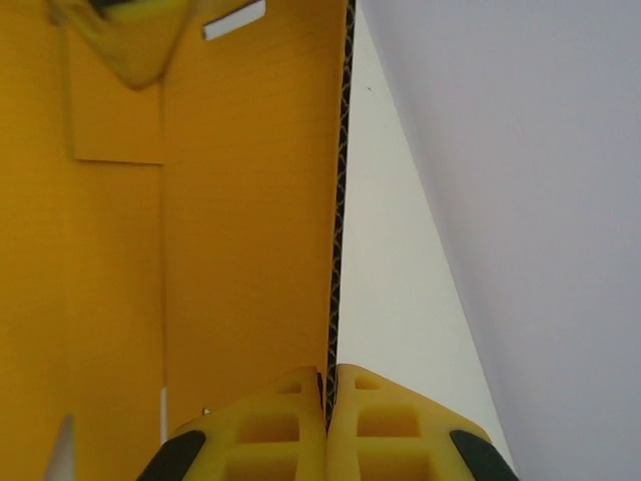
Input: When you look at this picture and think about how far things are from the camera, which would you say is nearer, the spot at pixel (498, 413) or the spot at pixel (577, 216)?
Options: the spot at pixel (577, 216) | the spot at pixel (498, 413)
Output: the spot at pixel (577, 216)
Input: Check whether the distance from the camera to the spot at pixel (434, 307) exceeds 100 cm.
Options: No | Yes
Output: No
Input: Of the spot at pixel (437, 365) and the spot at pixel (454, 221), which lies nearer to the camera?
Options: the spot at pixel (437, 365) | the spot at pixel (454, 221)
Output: the spot at pixel (437, 365)
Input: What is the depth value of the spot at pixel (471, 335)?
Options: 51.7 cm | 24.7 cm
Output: 51.7 cm
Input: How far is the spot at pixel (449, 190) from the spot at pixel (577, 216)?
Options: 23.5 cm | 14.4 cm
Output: 14.4 cm
